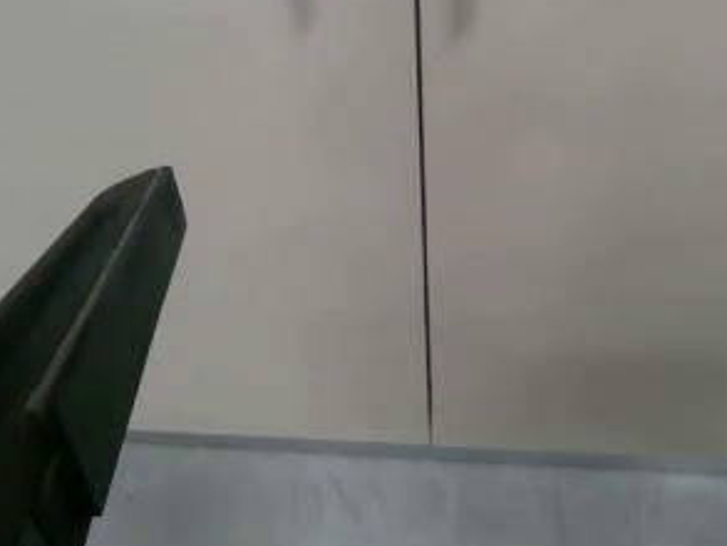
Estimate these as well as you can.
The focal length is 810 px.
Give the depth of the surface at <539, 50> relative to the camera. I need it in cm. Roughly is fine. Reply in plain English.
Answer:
Relative to the camera, the surface at <539, 50> sits at a depth of 42 centimetres.
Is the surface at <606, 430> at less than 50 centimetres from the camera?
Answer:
no
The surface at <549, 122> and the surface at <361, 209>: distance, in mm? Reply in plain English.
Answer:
The estimated distance from the surface at <361, 209> to the surface at <549, 122> is 135 millimetres.
